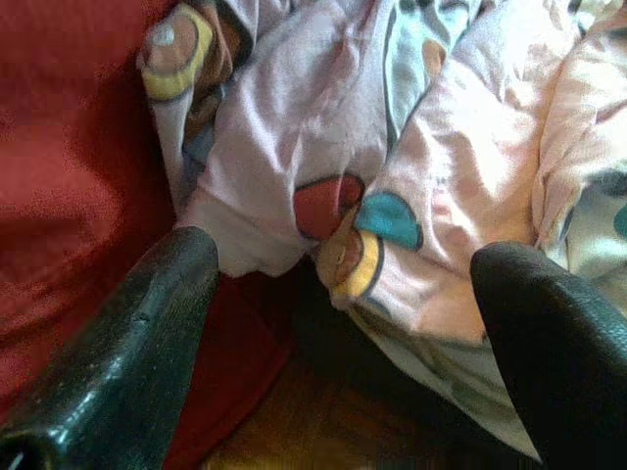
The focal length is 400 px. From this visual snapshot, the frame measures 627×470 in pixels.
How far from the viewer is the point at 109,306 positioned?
65mm

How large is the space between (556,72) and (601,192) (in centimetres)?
15.0

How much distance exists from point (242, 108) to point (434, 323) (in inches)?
7.23

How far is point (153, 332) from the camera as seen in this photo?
0.063 m

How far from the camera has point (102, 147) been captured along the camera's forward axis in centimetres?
22.6

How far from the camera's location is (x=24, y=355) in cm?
25.2

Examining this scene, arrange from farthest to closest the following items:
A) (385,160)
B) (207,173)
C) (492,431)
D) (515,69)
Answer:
(492,431) → (515,69) → (385,160) → (207,173)

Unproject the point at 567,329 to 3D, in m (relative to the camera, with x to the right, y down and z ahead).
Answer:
(0.043, 0.016, 0.066)

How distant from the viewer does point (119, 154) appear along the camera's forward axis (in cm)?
23.9

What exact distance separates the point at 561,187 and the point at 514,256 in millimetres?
169

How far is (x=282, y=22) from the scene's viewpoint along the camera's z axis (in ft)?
0.933

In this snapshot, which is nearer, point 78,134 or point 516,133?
point 78,134

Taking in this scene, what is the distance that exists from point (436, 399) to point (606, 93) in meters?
0.352

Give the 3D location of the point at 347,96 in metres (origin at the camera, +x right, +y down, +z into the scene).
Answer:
(0.022, -0.091, 0.260)

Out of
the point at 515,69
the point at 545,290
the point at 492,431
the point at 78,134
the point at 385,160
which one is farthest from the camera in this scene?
the point at 492,431

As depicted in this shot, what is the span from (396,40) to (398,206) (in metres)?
0.131

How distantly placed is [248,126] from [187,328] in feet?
0.633

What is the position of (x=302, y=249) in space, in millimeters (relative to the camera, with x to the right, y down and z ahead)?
(-9, 11, 297)

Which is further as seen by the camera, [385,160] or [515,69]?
[515,69]

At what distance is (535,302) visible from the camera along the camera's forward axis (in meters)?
0.074

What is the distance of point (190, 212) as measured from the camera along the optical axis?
9.88 inches

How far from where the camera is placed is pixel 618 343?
5.9 cm

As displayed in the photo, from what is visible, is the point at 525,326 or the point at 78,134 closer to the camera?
the point at 525,326
